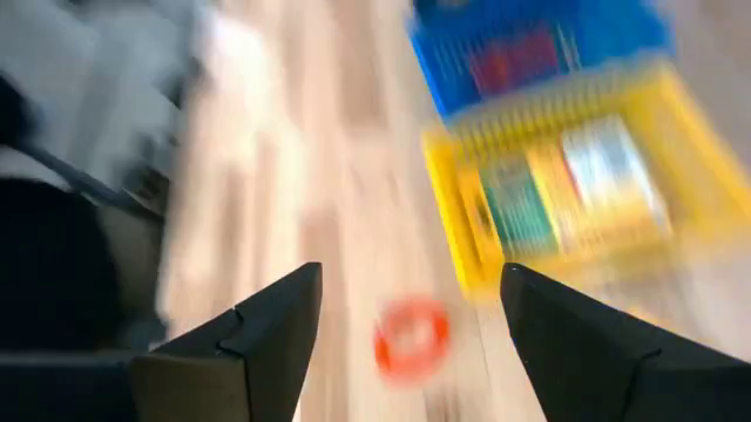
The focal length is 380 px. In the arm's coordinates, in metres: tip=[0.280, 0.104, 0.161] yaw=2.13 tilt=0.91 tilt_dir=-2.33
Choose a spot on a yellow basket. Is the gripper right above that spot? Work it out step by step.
Yellow basket: at (697, 175)
Where the gripper would land: (469, 360)
Error right in the picture ≈ 0.142 m
Error up in the picture ≈ 0.088 m
Picture right, in the arm's axes = (cos(yaw), sin(yaw)) = (cos(2.13), sin(2.13)) = (-0.531, 0.848)
Picture up, in the arm's axes = (-sin(yaw), cos(yaw)) = (-0.848, -0.531)
Move = error right · picture right + error up · picture up = 0.142 · (-0.531, 0.848) + 0.088 · (-0.848, -0.531) = (-0.150, 0.074) m
Target = tip + move = (0.280, 0.104) + (-0.150, 0.074) = (0.130, 0.178) m
Distance to move = √((-0.150)² + 0.074²) = 0.167 m
Lined up (within 0.02 m)? 0.167 ≥ 0.02, so no
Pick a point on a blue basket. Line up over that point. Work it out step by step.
Blue basket: at (494, 45)
Where the gripper would land: (469, 360)
Error right in the picture ≈ 0.053 m
Error up in the picture ≈ 0.255 m
Picture right, in the arm's axes = (cos(yaw), sin(yaw)) = (cos(2.13), sin(2.13)) = (-0.531, 0.848)
Picture up, in the arm's axes = (-sin(yaw), cos(yaw)) = (-0.848, -0.531)
Move = error right · picture right + error up · picture up = 0.053 · (-0.531, 0.848) + 0.255 · (-0.848, -0.531) = (-0.244, -0.090) m
Target = tip + move = (0.280, 0.104) + (-0.244, -0.090) = (0.036, 0.014) m
Distance to move = √((-0.244)² + (-0.090)²) = 0.260 m
Lined up already (within 0.02 m)? 0.260 ≥ 0.02, so no
